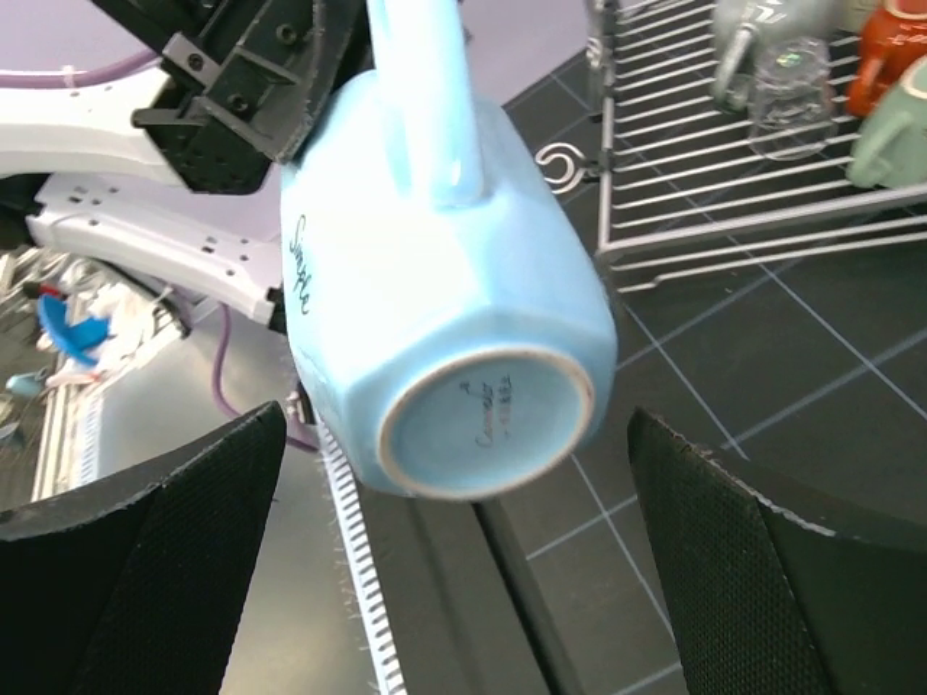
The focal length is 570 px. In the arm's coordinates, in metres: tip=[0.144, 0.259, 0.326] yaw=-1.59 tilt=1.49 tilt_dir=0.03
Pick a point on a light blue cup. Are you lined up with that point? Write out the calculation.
Light blue cup: pixel (452, 326)
Where the gripper would land, going straight down: (455, 415)
Offset right in the image ≈ 0.022 m
Offset up in the image ≈ -0.008 m, after correcting for the viewing angle (in raw pixels, the point is above the landing spot)
Image right, in the arm's axes = (cos(yaw), sin(yaw)) = (cos(-1.59), sin(-1.59)) = (-0.019, -1.000)
Image up, in the arm's axes = (-sin(yaw), cos(yaw)) = (1.000, -0.019)
Move = offset right × image right + offset up × image up = 0.022 × (-0.019, -1.000) + (-0.008) × (1.000, -0.019) = (-0.008, -0.022) m
New position = tip + move = (0.144, 0.259) + (-0.008, -0.022) = (0.136, 0.237) m
Length of the move = √((-0.008)² + (-0.022)²) = 0.023 m
Lined up (within 0.02 m)? 0.023 ≥ 0.02, so no
